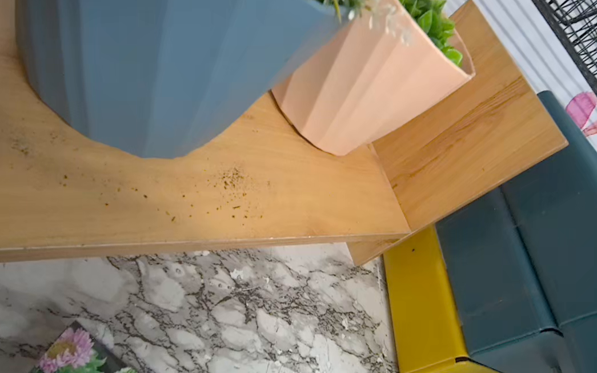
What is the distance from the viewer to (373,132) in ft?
1.01

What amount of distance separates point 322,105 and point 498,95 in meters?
0.15

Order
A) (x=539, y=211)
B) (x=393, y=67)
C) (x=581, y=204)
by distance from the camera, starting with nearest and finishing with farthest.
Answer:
1. (x=393, y=67)
2. (x=581, y=204)
3. (x=539, y=211)

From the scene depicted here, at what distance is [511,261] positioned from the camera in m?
0.32

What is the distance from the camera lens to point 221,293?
0.938 ft

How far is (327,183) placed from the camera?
0.31m

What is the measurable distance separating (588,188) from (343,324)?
23.0 centimetres

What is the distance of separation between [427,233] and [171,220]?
287 mm

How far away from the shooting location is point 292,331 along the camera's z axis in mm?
312

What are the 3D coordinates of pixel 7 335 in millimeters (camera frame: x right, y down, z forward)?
(-145, 70, 194)

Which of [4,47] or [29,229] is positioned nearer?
[29,229]

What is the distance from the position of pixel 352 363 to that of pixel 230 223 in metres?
0.19

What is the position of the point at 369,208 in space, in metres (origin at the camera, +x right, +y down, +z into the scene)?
(0.063, 0.019, 0.338)

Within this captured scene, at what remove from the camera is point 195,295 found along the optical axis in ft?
0.89

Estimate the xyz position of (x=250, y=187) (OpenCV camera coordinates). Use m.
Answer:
(-0.031, 0.001, 0.251)

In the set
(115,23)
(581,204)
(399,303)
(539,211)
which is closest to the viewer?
(115,23)

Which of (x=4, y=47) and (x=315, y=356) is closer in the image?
(x=4, y=47)

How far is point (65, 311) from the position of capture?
216mm

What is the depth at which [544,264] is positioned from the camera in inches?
12.02

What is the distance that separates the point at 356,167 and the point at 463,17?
6.24 inches

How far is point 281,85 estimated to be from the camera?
0.994 ft

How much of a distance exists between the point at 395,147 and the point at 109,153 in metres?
0.27

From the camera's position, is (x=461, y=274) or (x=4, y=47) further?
(x=461, y=274)
